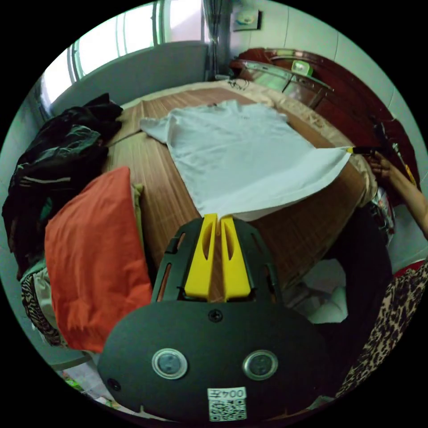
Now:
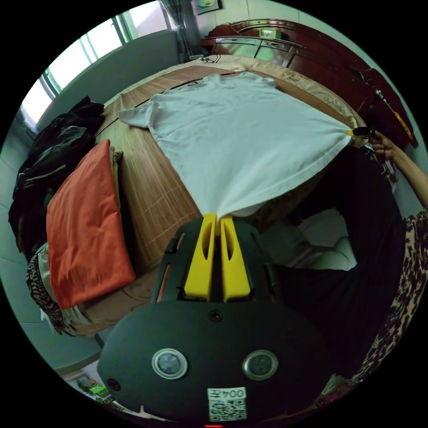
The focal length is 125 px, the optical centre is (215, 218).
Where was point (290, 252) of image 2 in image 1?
[287, 293]
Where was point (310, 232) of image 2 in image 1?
[308, 275]
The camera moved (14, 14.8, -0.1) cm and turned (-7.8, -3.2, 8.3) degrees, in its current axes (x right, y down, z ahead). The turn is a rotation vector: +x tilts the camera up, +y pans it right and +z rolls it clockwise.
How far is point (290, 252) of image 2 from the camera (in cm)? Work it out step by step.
Match in image 1: (287, 293)
Lens distortion: too large to triangulate
Estimated depth: about 92.3 cm
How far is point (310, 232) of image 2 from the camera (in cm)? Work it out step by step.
Match in image 1: (308, 275)
Lens distortion: too large to triangulate
Estimated depth: about 90.3 cm
